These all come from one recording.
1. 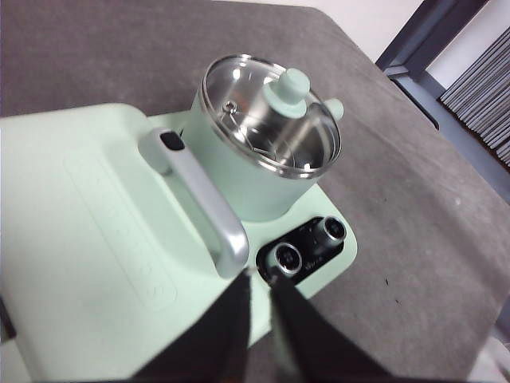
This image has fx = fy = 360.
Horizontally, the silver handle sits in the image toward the left.
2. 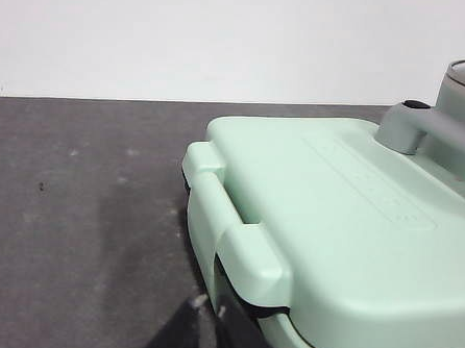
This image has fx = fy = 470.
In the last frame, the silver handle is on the right.
